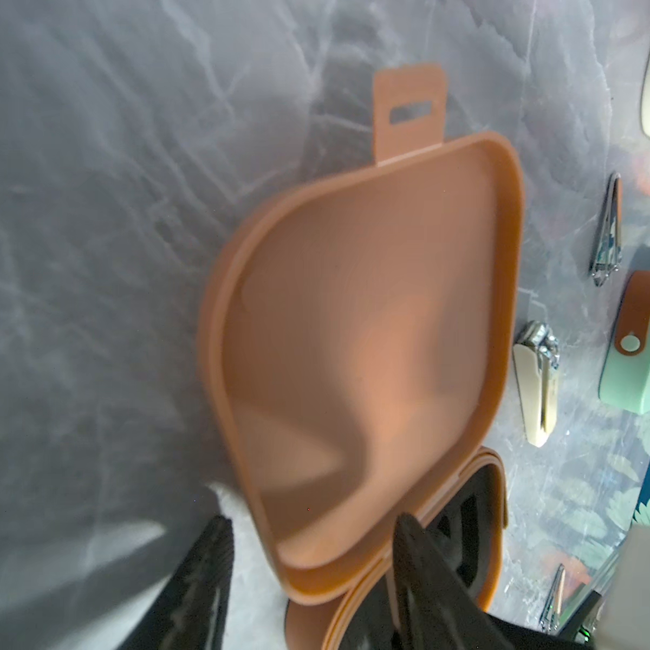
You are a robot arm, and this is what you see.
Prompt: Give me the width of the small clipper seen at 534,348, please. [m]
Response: 0.021

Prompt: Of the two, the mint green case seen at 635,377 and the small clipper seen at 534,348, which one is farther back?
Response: mint green case

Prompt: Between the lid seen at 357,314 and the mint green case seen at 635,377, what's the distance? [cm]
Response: 29.6

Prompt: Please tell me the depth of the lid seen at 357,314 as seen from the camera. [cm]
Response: 10.5

